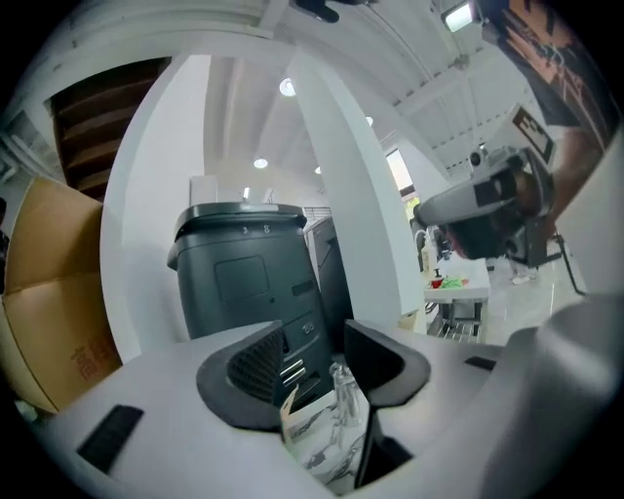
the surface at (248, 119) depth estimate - 318.4 centimeters.
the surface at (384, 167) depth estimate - 52.2 centimeters.
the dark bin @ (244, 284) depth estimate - 43.1 centimeters.
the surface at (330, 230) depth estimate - 86.8 centimeters.
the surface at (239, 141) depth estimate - 381.1 centimeters.
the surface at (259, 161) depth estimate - 473.5 centimeters.
